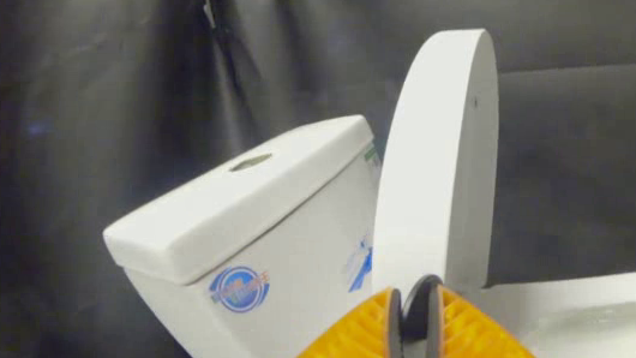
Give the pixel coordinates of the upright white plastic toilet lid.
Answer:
(438,154)

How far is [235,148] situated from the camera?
0.691 meters

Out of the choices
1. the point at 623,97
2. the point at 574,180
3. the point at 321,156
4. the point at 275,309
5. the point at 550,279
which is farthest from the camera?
the point at 550,279

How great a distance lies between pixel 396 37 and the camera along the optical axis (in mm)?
675

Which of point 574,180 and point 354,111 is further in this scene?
point 354,111

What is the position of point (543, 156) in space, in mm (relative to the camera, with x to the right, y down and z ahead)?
(398, -41, 619)

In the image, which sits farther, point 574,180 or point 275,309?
point 574,180

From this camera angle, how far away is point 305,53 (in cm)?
74.5

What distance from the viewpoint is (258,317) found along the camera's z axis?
0.289 m

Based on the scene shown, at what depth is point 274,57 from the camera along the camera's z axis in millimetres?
707

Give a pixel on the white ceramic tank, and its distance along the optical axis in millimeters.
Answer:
(261,226), 308 millimeters

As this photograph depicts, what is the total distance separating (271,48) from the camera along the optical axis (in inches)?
27.72

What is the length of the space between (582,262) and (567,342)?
1.078 feet

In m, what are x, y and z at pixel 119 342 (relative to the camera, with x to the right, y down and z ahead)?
(-0.335, 0.299, 0.521)

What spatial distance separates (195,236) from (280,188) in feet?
0.315

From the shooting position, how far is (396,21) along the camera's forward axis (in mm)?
661

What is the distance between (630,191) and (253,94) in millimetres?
736

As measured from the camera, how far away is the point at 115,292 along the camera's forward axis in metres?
0.528

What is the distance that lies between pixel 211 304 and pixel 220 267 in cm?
3.1
